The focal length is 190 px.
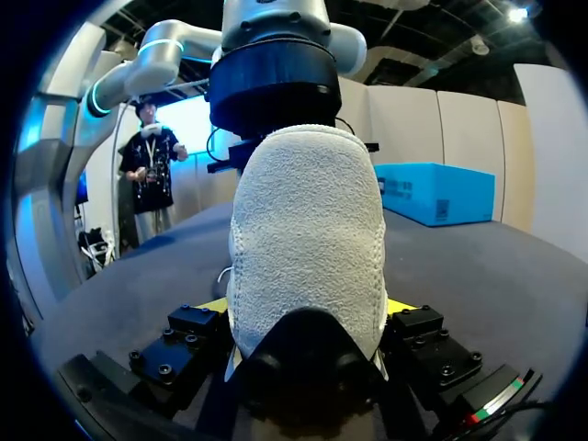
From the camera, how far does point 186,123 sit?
1.526 meters

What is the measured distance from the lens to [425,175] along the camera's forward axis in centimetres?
36.5

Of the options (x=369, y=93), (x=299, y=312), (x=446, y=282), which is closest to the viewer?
(x=299, y=312)

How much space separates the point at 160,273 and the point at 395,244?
0.357m

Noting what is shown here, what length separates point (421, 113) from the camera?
4.914 ft

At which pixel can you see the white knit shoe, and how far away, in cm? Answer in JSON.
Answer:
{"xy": [308, 231], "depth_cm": 7.1}

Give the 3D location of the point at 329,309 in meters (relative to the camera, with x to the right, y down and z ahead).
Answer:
(0.008, 0.029, 0.064)

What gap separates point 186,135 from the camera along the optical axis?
156.3 cm

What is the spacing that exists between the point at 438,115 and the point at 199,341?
2.336 m

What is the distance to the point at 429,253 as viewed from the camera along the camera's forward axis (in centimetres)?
24.6

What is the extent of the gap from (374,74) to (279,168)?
550.4 centimetres

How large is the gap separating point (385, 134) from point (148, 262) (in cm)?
205.4

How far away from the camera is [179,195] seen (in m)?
1.693

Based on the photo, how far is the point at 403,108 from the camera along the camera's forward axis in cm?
154.3

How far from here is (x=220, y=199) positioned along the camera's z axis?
6.092 ft

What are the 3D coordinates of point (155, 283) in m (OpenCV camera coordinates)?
(-0.189, 0.072, 0.180)

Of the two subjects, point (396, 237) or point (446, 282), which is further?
point (396, 237)

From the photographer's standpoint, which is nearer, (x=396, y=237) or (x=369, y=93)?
(x=396, y=237)
